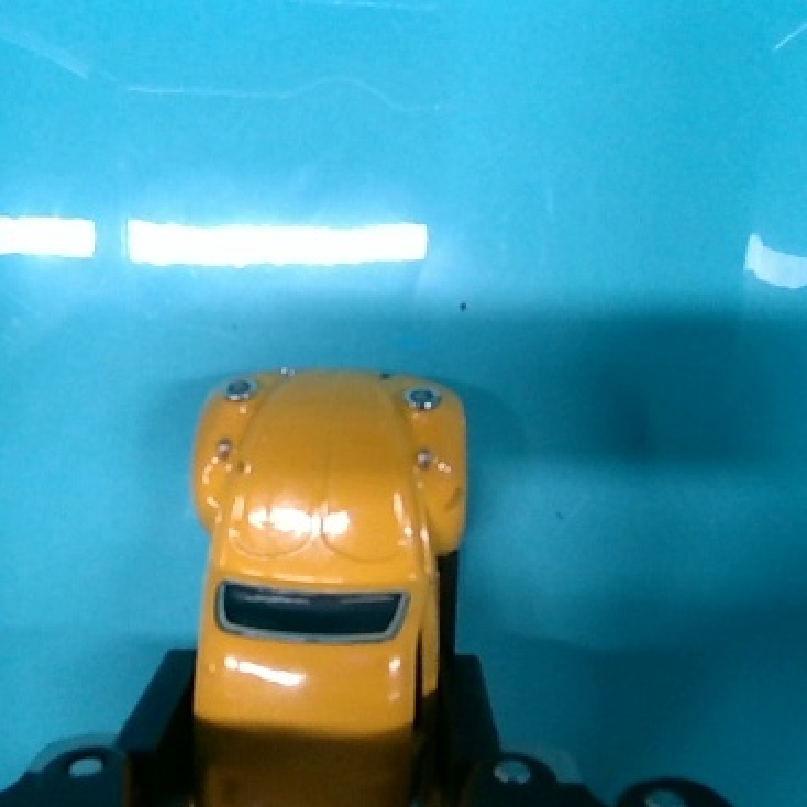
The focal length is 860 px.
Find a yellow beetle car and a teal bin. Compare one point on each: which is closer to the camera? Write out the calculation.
Yellow beetle car: pixel (326, 471), depth ≈ 13.6 cm
Teal bin: pixel (682, 163), depth ≈ 15.9 cm
Depths: 13.6 < 15.9
Closer to the camera: yellow beetle car
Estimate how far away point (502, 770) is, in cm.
11.6
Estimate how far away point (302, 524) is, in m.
0.13
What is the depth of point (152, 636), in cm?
17.7
